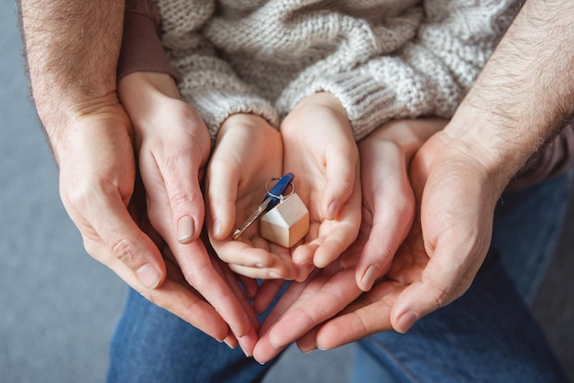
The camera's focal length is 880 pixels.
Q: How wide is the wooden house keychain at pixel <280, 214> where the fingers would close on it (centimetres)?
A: Approximately 3.4 centimeters.
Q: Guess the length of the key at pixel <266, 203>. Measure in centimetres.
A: Approximately 5.7 centimeters.
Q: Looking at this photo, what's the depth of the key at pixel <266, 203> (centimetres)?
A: Approximately 56.6 centimeters.
